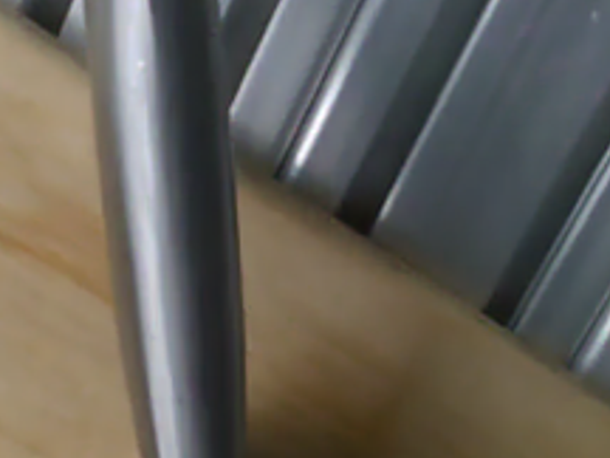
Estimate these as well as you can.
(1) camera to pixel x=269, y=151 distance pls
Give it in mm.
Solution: 279 mm
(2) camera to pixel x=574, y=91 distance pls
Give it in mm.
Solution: 277 mm
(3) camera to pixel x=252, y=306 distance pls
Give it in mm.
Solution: 270 mm
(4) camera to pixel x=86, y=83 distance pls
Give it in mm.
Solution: 259 mm
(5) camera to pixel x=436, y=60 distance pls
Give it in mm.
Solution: 275 mm
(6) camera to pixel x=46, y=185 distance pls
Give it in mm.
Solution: 263 mm
